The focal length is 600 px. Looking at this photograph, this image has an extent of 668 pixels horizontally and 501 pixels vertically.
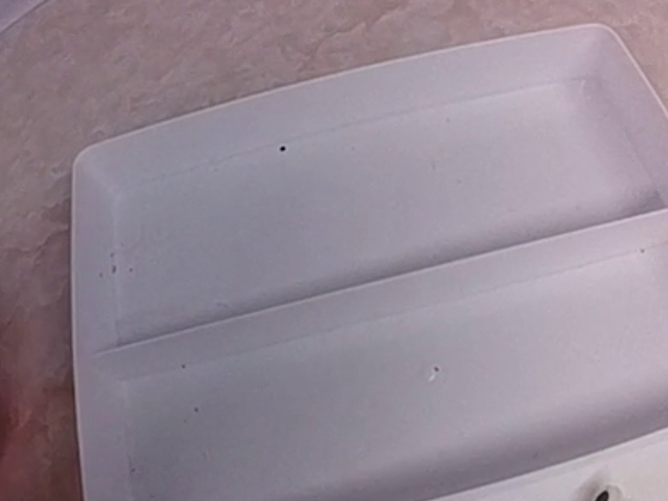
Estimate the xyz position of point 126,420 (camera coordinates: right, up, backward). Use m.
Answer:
(-0.088, -0.071, -0.238)

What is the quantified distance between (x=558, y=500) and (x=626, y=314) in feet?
0.269

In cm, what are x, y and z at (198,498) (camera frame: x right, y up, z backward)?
(-5.3, -9.7, -22.0)

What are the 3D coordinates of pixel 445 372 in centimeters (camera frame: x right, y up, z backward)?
(4.4, -4.7, -23.0)

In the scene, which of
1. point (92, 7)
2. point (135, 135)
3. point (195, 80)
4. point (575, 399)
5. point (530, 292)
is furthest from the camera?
point (92, 7)

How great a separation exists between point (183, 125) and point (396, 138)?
3.95 inches

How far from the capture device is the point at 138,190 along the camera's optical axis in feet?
0.960

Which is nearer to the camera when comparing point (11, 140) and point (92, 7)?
point (11, 140)

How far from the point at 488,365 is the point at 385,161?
0.107 m

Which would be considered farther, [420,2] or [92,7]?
[92,7]

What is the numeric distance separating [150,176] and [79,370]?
0.113 meters

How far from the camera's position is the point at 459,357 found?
0.232 meters

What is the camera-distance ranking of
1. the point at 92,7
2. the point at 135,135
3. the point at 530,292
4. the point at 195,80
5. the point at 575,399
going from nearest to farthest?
the point at 575,399
the point at 530,292
the point at 135,135
the point at 195,80
the point at 92,7

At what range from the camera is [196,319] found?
0.255 meters

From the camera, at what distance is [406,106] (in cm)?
28.9

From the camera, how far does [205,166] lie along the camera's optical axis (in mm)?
293

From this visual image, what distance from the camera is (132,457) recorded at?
23.0 centimetres

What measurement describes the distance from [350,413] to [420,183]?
10.9 cm

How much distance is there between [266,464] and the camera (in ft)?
0.731

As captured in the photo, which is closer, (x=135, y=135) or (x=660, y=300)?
(x=660, y=300)

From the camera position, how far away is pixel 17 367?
0.259 metres

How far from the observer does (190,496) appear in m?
0.220

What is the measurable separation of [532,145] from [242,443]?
188 millimetres
